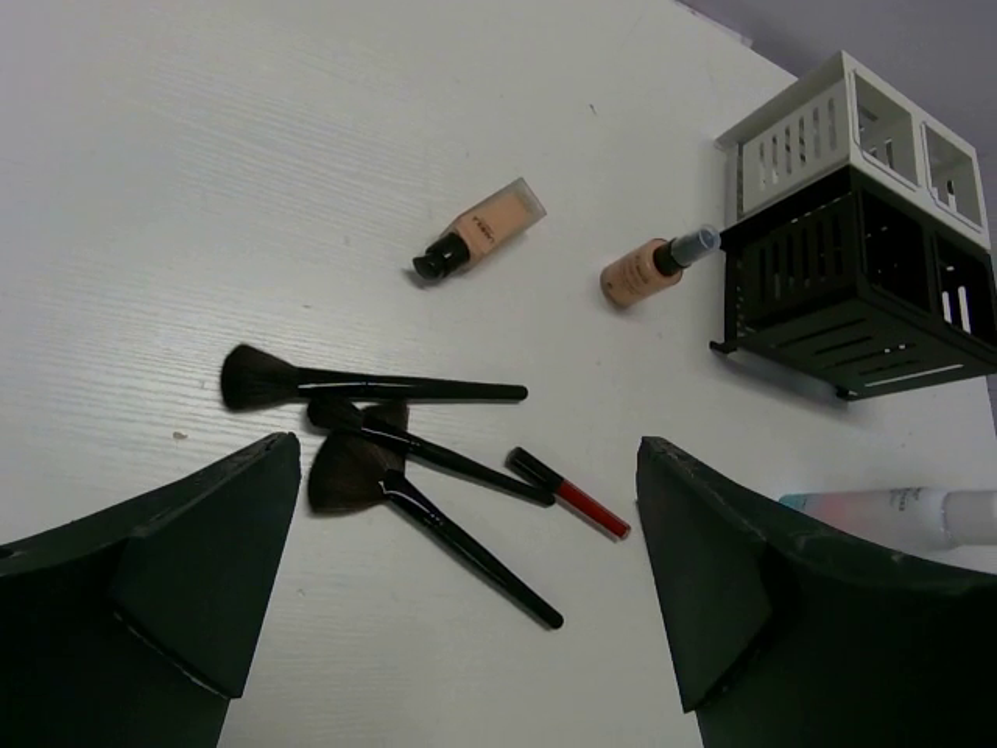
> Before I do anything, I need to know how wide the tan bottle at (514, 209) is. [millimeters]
30
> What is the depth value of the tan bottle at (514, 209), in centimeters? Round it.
41
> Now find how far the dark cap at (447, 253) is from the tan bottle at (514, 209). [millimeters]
60
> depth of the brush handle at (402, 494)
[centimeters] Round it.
36
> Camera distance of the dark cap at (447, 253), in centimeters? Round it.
39
